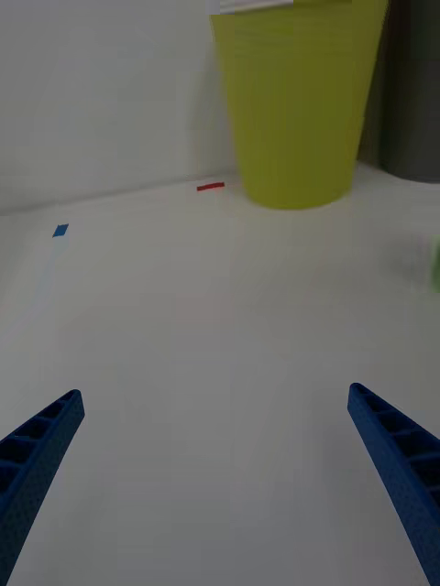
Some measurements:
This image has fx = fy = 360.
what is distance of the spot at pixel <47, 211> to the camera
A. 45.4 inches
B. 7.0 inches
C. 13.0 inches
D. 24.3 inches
D. 24.3 inches
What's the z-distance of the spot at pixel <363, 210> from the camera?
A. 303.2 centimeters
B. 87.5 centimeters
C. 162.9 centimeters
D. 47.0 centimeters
D. 47.0 centimeters
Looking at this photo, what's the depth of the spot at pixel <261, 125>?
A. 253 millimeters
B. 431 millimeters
B. 431 millimeters
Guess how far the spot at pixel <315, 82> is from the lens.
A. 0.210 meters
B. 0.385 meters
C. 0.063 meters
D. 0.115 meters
B. 0.385 meters
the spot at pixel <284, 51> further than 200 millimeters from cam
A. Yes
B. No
A. Yes
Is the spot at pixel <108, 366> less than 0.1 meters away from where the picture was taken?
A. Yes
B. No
B. No
